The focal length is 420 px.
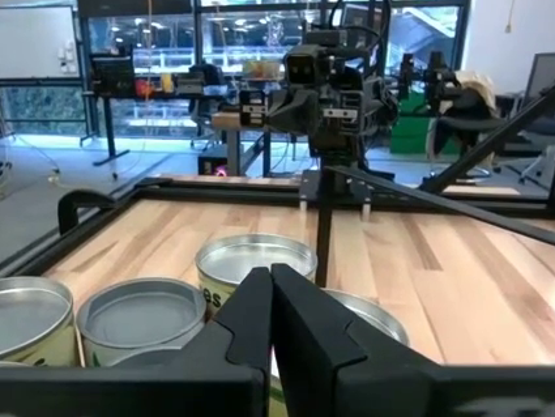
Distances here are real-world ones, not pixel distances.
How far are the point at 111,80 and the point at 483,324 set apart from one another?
4.46m

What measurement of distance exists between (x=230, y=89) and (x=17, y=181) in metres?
2.29

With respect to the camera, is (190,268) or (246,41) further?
(246,41)

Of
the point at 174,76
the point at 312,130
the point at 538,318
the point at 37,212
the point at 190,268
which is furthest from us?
the point at 174,76

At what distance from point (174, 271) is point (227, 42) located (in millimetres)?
4474

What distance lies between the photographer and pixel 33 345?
6.21 inches

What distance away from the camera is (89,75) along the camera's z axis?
14.168 ft

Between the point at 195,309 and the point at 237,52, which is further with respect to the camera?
the point at 237,52

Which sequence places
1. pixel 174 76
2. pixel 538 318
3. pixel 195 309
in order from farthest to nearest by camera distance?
pixel 174 76 → pixel 538 318 → pixel 195 309

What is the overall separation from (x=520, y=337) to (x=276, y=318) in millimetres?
419

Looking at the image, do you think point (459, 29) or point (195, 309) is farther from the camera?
point (459, 29)

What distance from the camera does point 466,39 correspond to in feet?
15.14

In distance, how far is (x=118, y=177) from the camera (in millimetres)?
3896

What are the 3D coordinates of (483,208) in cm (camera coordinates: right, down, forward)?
(34.0, 0.0, 74.4)

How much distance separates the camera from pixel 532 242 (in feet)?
2.14

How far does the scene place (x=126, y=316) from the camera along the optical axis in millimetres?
210

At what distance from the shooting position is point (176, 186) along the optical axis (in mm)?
836

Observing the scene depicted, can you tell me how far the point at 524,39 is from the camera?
456.4 centimetres

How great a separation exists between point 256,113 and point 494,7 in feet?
15.85

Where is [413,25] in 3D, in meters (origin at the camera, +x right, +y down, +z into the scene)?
(1.405, -1.918, 4.606)

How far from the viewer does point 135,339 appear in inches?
7.67

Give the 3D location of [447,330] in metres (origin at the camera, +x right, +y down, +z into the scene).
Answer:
(0.164, 0.119, 0.432)

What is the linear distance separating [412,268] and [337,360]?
0.52 m
